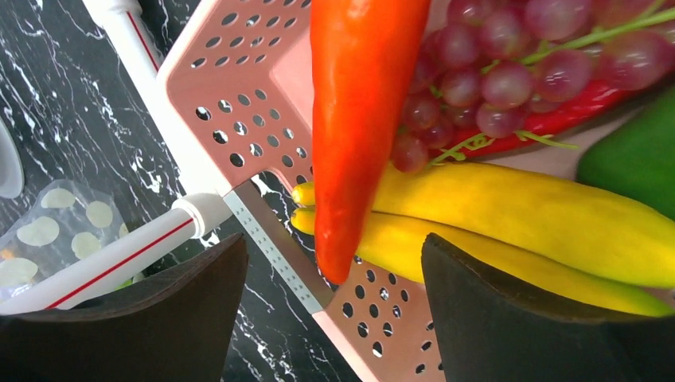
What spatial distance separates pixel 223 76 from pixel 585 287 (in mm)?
195

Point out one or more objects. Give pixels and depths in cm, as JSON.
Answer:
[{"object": "red pepper", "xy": [358, 119], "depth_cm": 12.5}, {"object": "pink basket", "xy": [231, 95], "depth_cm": 19.7}]

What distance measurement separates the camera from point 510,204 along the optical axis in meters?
0.150

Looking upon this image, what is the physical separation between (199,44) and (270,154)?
0.225 feet

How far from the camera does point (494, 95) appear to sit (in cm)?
13.4

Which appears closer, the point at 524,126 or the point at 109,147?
the point at 524,126

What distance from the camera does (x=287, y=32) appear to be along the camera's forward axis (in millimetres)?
195

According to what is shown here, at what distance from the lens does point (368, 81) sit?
117 mm

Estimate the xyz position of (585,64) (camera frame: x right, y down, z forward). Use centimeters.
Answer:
(8.4, -4.5, 11.6)

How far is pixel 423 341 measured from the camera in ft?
0.670

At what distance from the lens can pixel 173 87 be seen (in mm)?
167

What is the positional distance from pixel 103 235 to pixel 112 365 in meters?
0.355

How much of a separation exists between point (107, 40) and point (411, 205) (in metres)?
0.292

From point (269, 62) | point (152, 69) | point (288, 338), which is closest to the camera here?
point (269, 62)

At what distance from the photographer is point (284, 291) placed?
32.3cm

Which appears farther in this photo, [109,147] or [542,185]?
[109,147]

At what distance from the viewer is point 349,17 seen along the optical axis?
108mm

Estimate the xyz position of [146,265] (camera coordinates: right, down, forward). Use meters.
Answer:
(-0.126, 0.047, 0.225)
